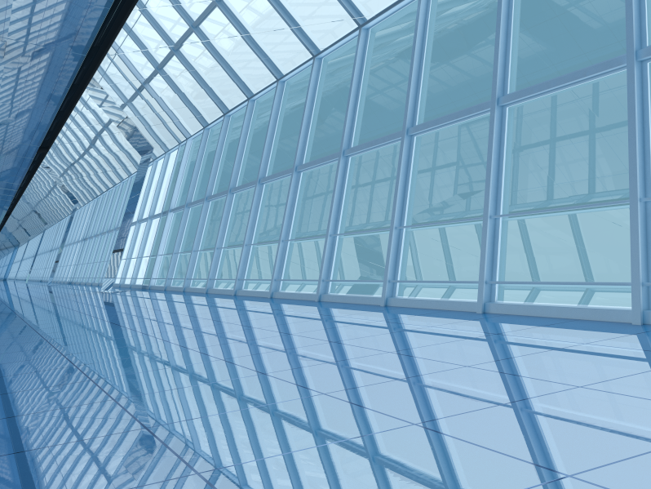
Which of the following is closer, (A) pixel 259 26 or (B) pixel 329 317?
(B) pixel 329 317

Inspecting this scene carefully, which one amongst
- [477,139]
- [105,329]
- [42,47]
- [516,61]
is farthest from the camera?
[516,61]

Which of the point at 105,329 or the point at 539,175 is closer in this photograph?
the point at 105,329

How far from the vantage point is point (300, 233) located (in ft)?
111

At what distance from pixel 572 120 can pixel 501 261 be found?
1265 cm

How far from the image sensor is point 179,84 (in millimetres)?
12913

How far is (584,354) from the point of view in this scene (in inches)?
194

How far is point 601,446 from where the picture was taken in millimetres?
3008

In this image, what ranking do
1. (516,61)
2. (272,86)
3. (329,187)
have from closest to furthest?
(272,86)
(329,187)
(516,61)

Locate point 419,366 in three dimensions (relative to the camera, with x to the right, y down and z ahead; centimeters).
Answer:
(62, 75, 505)

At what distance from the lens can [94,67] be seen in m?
10.3

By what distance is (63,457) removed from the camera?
11.7 ft

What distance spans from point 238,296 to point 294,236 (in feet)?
62.8

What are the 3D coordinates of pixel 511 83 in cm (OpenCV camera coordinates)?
(1303, -1076, 4769)

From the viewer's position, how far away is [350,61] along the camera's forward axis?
40567 millimetres

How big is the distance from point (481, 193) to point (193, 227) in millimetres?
18783

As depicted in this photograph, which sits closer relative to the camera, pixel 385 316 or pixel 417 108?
pixel 385 316

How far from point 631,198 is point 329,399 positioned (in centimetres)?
339

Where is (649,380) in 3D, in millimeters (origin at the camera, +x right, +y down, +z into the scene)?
(1667, 654, 4009)

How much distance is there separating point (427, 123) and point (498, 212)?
2000mm

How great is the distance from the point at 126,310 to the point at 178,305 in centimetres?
93

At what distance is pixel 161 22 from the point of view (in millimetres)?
8372

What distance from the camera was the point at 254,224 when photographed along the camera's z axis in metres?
15.2
